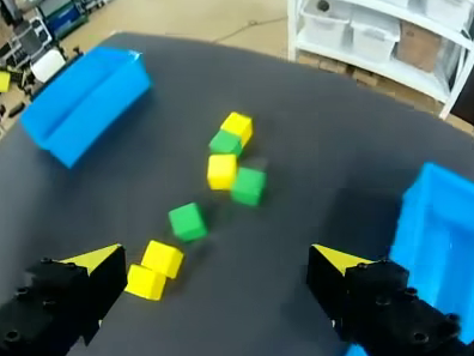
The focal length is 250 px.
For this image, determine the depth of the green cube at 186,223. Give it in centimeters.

25.7cm

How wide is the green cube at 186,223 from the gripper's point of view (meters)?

0.035m

